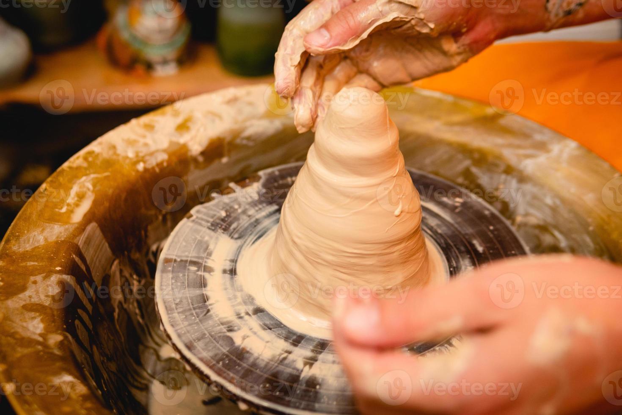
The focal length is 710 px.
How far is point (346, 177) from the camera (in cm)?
52.2
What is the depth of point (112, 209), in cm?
64.5
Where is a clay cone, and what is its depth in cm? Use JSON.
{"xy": [350, 211], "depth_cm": 52.3}
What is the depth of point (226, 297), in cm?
57.3
